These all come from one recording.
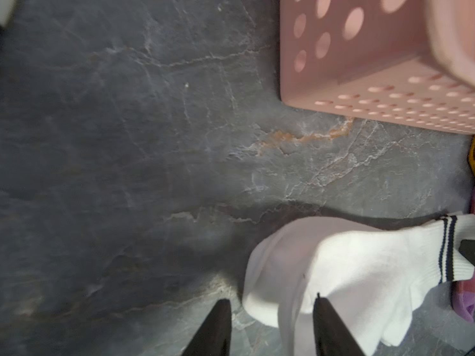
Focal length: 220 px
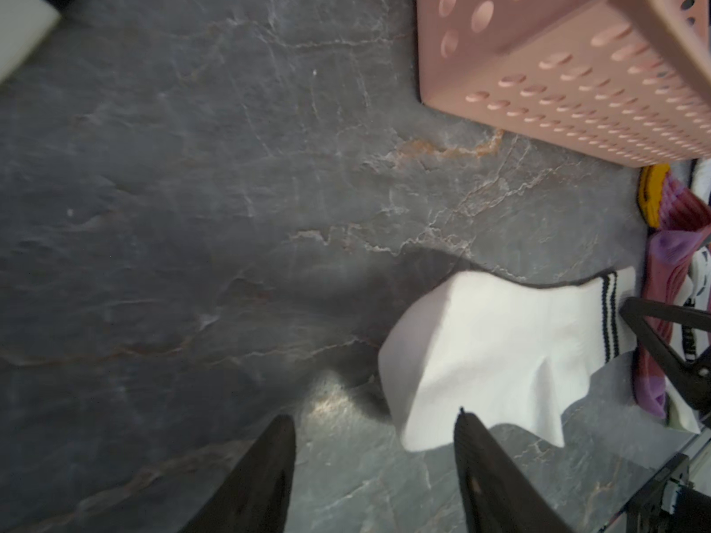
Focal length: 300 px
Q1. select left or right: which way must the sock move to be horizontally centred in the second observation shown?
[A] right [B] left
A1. [B] left

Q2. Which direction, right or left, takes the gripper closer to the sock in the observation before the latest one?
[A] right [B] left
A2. [A] right

